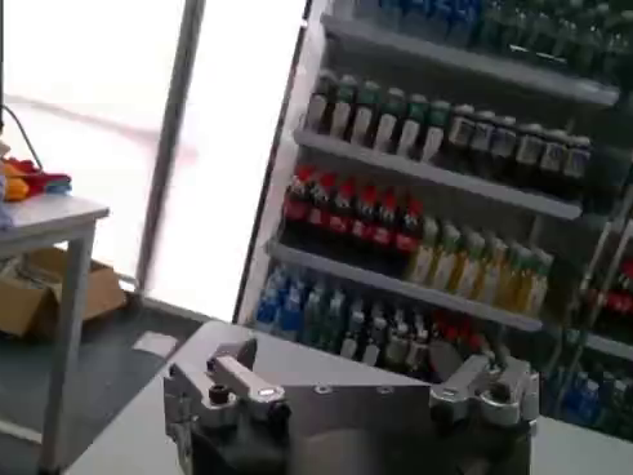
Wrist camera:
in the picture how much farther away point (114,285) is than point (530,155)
Point (114,285) is more remote from the camera than point (530,155) by 0.65 m.
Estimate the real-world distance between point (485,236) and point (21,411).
The vector from point (485,236) to point (21,411) has a length of 1.57 m.
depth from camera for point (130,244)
In this image, the depth of point (130,244) is roughly 2.09 m.
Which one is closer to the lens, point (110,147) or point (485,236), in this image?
Between point (110,147) and point (485,236), the one more in the foreground is point (485,236).
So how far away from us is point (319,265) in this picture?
The estimated depth of point (319,265) from the camera is 1.31 m.
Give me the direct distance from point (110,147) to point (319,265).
Point (110,147) and point (319,265) are 1.33 m apart.
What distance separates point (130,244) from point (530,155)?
A string stretched from point (130,244) to point (530,155) would measure 1.78 m.
